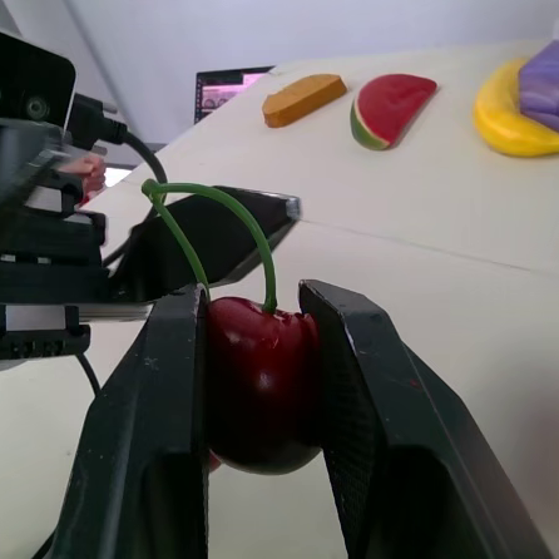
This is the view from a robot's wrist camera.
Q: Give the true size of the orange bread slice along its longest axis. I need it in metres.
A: around 0.114 m
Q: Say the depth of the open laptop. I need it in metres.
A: That's 1.083 m.
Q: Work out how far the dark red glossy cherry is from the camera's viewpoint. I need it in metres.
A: About 0.079 m from the camera.
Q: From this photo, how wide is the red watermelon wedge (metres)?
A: Probably around 0.067 m.
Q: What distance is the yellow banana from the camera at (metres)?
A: 0.433 m from the camera.
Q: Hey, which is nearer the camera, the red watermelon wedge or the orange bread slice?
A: The closer one is the red watermelon wedge.
